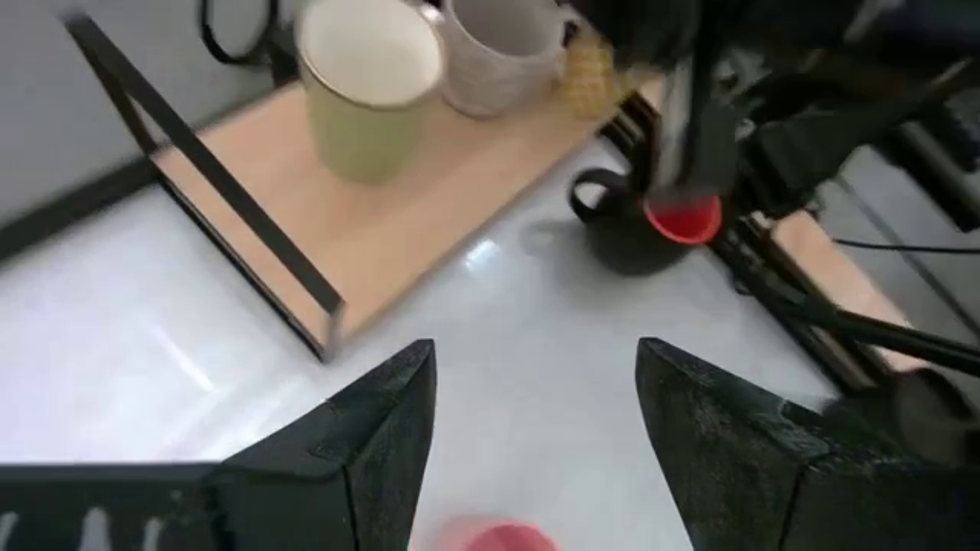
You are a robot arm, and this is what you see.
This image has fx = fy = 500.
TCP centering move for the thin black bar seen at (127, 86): 19 centimetres to the left, 6 centimetres up
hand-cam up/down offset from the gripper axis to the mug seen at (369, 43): 9 centimetres up
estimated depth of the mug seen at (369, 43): 32 centimetres
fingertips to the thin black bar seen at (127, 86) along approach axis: 17 centimetres
